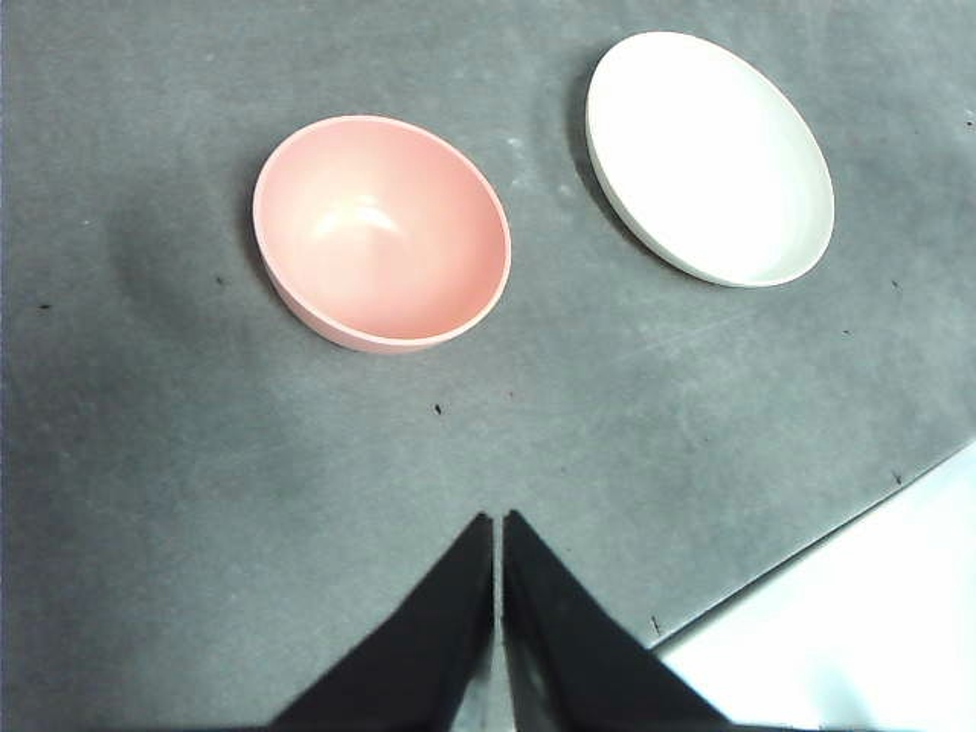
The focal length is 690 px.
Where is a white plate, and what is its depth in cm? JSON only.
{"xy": [709, 163], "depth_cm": 49.6}
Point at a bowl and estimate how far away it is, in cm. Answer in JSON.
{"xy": [382, 227], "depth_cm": 37.1}
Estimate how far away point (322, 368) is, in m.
0.343
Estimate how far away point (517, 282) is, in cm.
40.5
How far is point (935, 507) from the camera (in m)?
0.474
